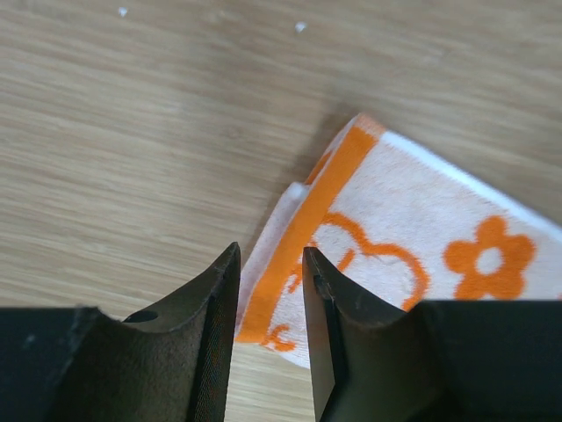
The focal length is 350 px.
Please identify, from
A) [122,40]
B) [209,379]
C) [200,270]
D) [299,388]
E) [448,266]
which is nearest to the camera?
[209,379]

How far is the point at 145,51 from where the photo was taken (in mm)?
162

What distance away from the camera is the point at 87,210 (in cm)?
19.5

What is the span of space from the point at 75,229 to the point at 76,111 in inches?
2.69

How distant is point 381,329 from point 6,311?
41 mm

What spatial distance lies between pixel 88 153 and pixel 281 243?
0.11 metres

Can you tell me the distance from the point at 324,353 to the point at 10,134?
196 mm

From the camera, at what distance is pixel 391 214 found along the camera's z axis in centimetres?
17.5

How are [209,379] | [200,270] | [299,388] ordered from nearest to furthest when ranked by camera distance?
1. [209,379]
2. [200,270]
3. [299,388]

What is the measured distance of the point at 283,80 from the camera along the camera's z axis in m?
0.17

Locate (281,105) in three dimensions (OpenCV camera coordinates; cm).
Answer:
(0.0, -5.3, 17.0)

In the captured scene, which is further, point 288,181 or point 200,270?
point 200,270

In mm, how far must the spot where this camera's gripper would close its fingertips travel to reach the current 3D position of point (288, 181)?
50

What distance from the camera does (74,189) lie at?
19.0 cm

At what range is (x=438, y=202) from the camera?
0.565ft

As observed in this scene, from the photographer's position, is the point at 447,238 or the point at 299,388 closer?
the point at 447,238

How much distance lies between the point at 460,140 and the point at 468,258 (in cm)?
6.2

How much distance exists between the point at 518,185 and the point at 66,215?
251 mm

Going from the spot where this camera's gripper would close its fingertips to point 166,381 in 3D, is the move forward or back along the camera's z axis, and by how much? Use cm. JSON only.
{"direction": "back", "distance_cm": 9.4}

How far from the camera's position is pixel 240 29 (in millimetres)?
158

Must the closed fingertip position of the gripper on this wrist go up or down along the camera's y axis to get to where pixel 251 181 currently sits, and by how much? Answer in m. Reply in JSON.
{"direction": "up", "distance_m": 0.035}

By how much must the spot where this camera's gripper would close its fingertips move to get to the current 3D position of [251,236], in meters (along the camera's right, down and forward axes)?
(-0.014, -0.004, 0.049)

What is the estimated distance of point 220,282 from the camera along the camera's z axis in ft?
0.33

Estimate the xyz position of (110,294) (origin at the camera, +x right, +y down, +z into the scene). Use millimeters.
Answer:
(-109, 51, 217)

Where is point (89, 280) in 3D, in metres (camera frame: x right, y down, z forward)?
(-0.120, 0.042, 0.213)

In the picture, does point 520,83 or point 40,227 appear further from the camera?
point 40,227

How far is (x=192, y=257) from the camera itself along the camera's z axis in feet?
0.67
